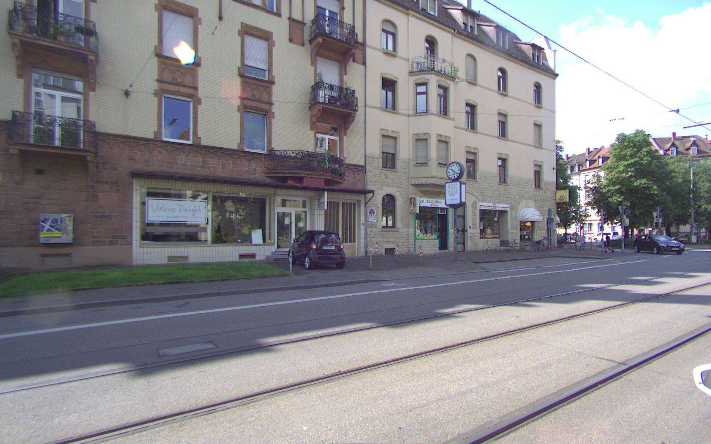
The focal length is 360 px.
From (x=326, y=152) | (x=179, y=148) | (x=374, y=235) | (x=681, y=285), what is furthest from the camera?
(x=374, y=235)

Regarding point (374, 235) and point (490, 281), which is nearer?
point (490, 281)

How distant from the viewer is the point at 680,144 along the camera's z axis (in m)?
72.3

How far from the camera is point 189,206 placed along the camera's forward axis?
15.9m

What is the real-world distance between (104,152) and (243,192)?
5765 millimetres

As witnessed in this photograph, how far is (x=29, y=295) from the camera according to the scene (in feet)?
27.4

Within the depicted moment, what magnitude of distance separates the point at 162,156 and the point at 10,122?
4722 millimetres

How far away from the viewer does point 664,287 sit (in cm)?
984

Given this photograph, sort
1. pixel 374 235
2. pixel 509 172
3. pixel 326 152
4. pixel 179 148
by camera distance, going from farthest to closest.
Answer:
pixel 509 172, pixel 374 235, pixel 326 152, pixel 179 148

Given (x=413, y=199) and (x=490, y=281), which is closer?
(x=490, y=281)

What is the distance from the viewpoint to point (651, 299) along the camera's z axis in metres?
8.09

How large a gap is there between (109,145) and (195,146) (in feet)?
10.4

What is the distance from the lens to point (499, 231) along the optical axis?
2949cm

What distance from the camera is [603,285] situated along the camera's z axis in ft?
32.8

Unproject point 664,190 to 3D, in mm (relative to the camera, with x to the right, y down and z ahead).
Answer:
(40511, -4312, 48137)

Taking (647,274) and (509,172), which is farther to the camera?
(509,172)

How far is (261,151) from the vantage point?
58.4 ft

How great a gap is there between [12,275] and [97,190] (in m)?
4.26

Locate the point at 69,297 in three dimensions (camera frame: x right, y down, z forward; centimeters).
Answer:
(-653, 159, 823)

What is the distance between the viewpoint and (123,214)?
48.0 feet

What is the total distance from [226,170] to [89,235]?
5826 millimetres

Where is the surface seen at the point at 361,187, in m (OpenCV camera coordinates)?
(0.18, -2.01, 20.17)

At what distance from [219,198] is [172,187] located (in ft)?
19.0
